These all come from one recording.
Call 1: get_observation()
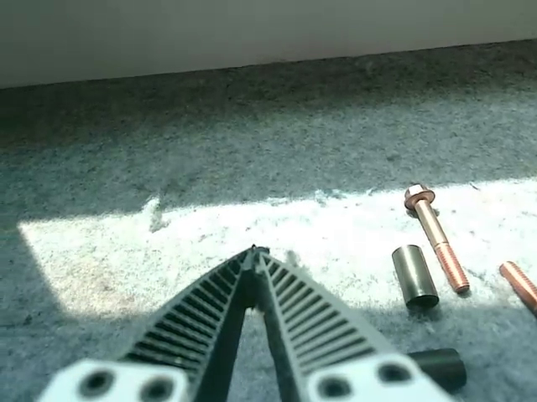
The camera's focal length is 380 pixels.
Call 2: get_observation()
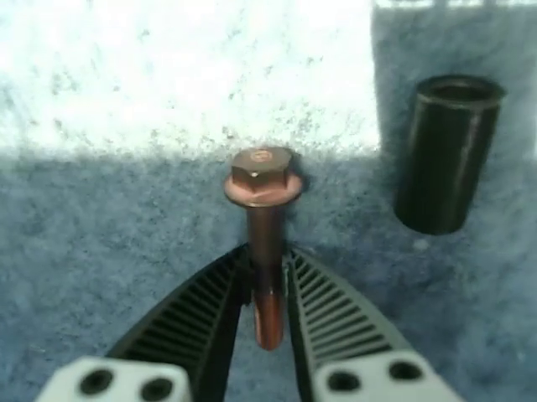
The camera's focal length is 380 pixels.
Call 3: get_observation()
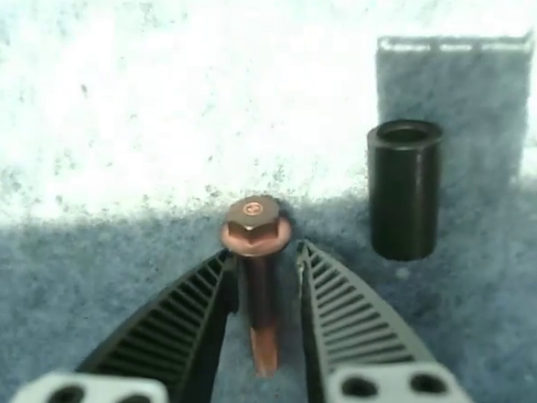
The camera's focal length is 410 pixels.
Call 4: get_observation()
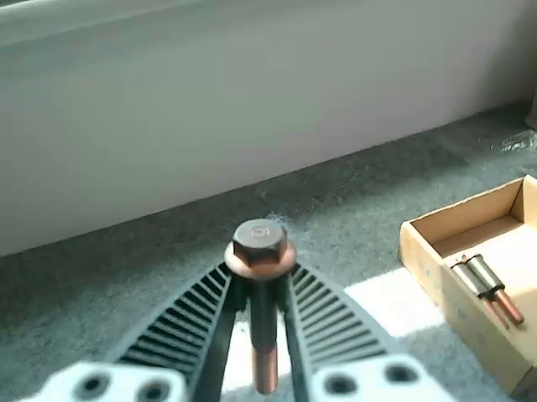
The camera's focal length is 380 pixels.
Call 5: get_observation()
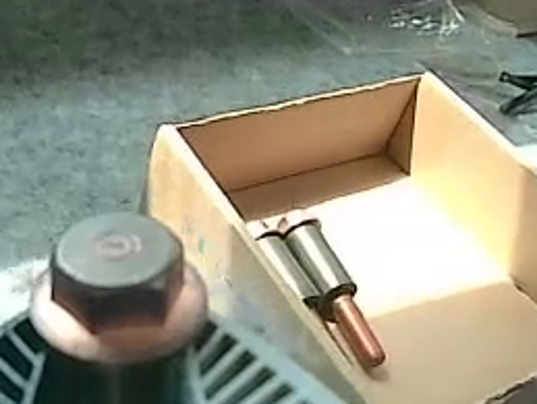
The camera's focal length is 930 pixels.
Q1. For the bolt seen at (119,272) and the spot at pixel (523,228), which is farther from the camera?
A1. the spot at pixel (523,228)

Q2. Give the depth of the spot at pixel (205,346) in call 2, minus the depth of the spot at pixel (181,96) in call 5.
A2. -38.9 centimetres

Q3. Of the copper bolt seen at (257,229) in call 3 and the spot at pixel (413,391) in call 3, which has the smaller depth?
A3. the spot at pixel (413,391) in call 3

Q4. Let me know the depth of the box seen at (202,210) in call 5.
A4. 35.5 centimetres

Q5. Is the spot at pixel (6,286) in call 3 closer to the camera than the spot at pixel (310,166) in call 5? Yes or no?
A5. yes

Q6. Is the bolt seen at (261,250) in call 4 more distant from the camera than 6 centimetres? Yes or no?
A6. yes

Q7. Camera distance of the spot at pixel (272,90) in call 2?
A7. 9.3 centimetres

